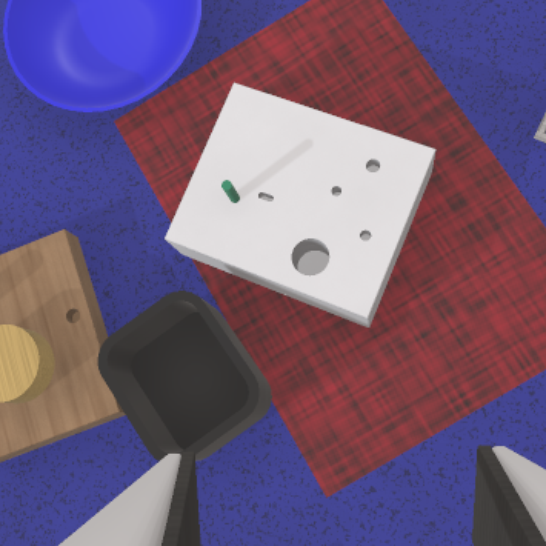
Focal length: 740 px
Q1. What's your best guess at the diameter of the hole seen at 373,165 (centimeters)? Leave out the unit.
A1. 0.9

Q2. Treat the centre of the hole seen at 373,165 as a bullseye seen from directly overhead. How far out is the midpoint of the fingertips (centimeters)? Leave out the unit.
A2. 16.9

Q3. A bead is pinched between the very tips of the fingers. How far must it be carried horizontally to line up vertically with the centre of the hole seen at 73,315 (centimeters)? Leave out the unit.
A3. 20.9

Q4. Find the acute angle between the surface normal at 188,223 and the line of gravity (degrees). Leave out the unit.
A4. 0

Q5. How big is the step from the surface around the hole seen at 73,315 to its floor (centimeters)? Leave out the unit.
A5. 1.0

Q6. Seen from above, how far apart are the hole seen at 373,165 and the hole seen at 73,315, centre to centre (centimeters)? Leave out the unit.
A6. 21.5

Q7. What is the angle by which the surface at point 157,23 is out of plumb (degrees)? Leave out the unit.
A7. 88

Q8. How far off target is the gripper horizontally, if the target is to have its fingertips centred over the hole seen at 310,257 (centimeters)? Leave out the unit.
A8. 11.8

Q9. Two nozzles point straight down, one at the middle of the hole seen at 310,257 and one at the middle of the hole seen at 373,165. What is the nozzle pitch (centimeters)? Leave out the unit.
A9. 6.8

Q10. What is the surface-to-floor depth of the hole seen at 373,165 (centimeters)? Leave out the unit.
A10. 1.1

